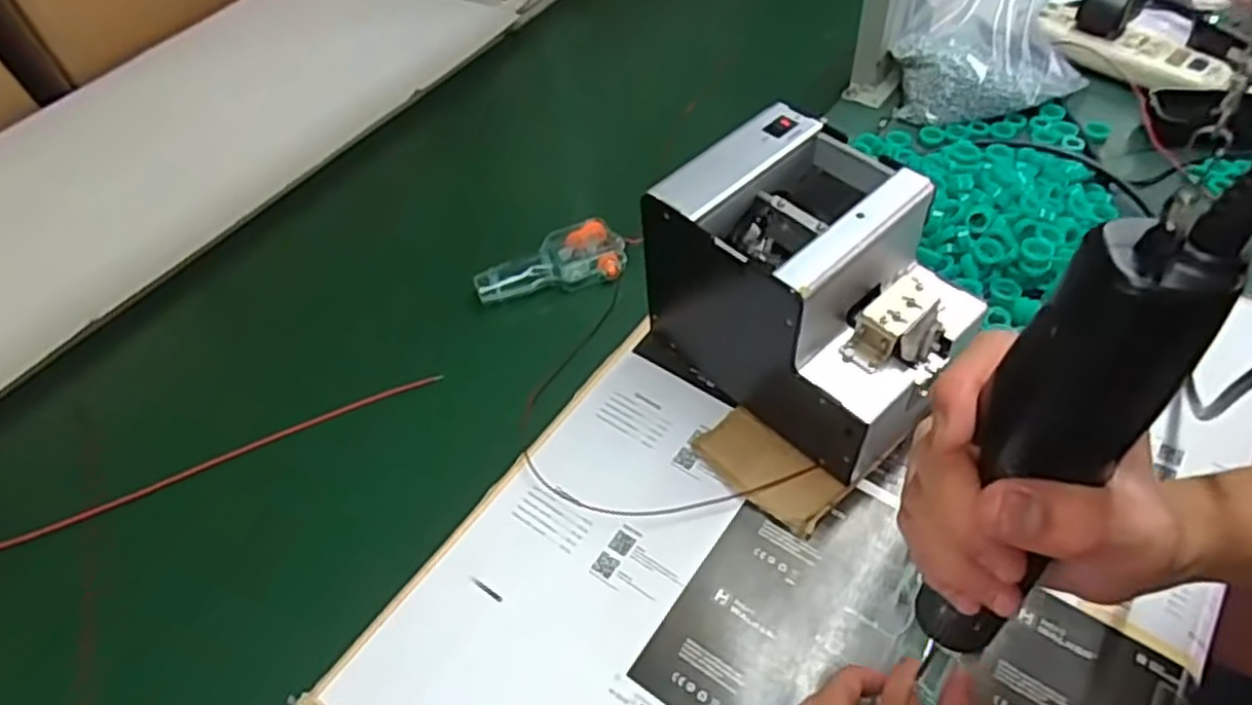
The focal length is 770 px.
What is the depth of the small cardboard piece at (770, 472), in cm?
51.5
